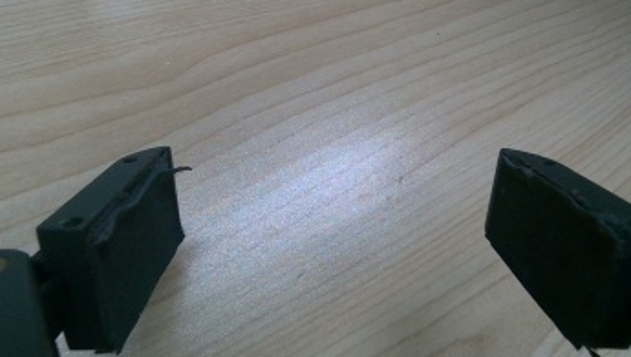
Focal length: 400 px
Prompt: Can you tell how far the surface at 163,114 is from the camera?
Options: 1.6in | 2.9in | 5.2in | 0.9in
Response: 5.2in

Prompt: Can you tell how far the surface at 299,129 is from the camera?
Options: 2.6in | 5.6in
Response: 5.6in

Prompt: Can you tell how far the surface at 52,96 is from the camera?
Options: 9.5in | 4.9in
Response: 4.9in

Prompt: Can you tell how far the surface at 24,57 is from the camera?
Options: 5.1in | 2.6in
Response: 5.1in

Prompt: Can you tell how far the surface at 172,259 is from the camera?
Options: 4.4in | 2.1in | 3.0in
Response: 4.4in

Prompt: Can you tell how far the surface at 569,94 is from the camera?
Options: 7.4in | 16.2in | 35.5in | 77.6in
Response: 7.4in

